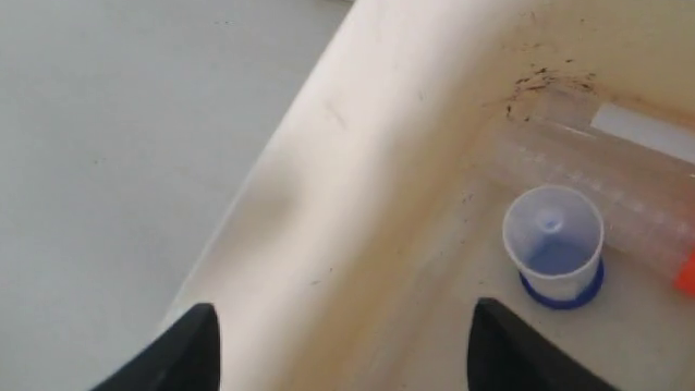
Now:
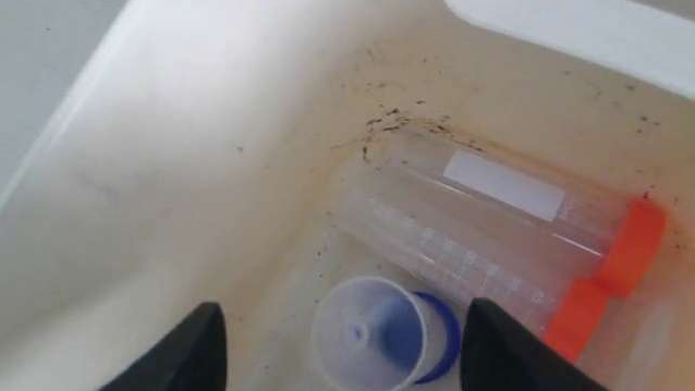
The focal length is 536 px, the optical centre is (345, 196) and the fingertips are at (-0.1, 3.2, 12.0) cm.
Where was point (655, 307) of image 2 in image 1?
out of view
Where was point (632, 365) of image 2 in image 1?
out of view
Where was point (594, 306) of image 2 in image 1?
out of view
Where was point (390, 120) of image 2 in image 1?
[537, 79]
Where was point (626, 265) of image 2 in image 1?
out of view
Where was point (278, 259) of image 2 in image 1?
[429, 205]
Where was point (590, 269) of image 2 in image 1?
out of view
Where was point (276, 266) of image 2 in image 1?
[427, 210]
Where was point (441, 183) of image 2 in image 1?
[587, 134]
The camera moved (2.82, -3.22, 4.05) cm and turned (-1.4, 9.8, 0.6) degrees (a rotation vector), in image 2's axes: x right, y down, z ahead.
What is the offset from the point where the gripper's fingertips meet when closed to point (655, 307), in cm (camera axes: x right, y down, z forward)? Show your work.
Same point in image 1: out of view, so can't triangulate
Depth ≈ 20.7 cm
Right of the camera ≈ 11.8 cm
Down from the camera ≈ 4.3 cm
Offset = (right, down, depth) − fingertips = (11.8, 4.3, 20.7) − (-0.1, 3.2, 12.0) = (11.9, 1.1, 8.7) cm
Is that point where the fingertips would close? no
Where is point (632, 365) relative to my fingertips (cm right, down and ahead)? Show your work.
Same point in image 1: out of view, so can't triangulate
Depth ≈ 20.6 cm
Right of the camera ≈ 10.9 cm
Down from the camera ≈ 6.4 cm
Offset = (right, down, depth) − fingertips = (10.9, 6.4, 20.6) − (-0.1, 3.2, 12.0) = (11.0, 3.2, 8.6) cm
Is that point where the fingertips would close? no
